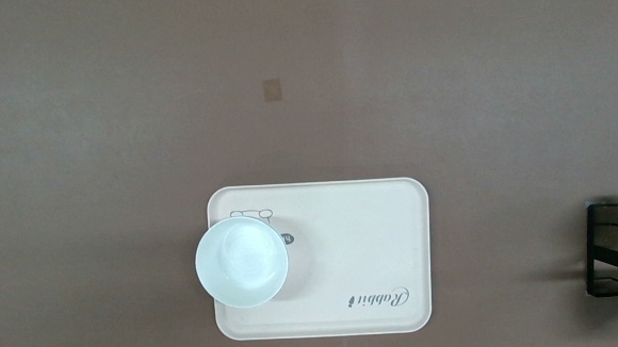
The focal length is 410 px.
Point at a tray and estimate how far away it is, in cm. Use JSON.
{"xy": [390, 251], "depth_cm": 58.0}
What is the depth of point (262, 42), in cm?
55.9
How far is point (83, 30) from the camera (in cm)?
56.1
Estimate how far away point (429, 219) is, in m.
0.577
